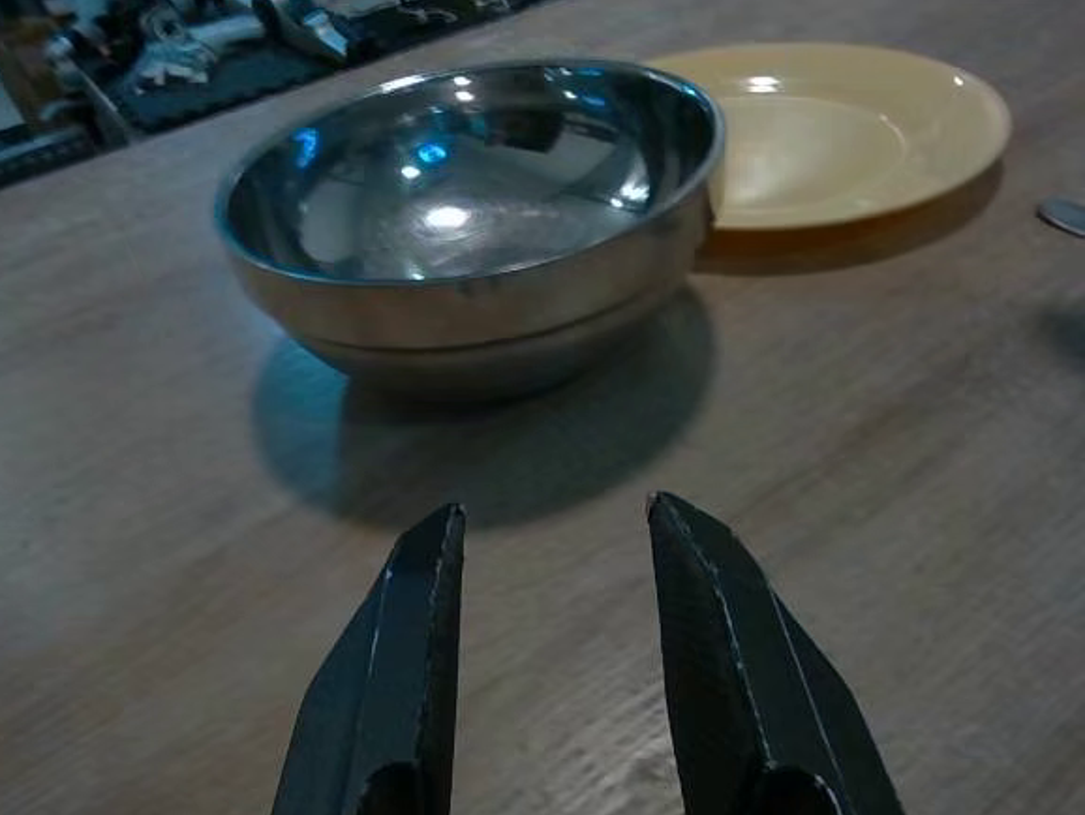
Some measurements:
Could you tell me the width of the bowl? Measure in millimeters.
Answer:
Looks like 133 millimeters.
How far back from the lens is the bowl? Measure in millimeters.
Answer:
Depth: 281 millimeters.
